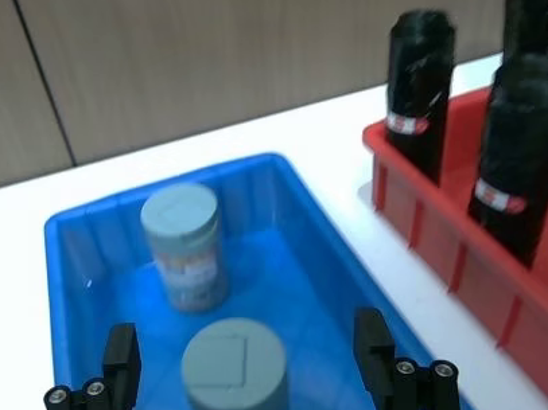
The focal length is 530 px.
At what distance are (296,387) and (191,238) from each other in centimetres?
10.9

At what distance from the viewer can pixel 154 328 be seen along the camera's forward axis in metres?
0.362

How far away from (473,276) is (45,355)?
28.5 centimetres

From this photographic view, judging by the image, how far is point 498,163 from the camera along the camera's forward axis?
293 millimetres

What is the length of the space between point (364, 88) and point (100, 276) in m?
0.362

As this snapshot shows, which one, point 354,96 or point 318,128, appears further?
point 354,96

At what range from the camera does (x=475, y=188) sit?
1.058 ft

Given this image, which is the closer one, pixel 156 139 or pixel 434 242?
pixel 434 242

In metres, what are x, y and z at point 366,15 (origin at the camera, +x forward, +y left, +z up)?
(0.542, -0.095, 0.196)

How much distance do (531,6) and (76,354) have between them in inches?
14.17

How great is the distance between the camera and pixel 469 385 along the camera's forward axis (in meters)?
0.330

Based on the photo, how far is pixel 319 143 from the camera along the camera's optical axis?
20.72 inches

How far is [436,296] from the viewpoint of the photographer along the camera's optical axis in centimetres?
37.8

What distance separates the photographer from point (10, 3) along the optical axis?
0.404 m

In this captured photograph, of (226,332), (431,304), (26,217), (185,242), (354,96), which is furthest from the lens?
(354,96)

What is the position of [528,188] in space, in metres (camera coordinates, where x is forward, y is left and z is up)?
(0.296, -0.135, 0.009)

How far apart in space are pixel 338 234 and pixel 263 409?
12.1 centimetres

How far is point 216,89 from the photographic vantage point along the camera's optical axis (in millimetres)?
527

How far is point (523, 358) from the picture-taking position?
326mm

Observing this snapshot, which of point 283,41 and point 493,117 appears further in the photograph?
point 283,41

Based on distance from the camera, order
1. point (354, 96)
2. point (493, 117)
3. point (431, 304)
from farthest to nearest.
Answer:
point (354, 96), point (431, 304), point (493, 117)

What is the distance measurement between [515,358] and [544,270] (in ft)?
0.273

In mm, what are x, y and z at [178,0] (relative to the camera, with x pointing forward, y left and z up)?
(457, 86, 184)
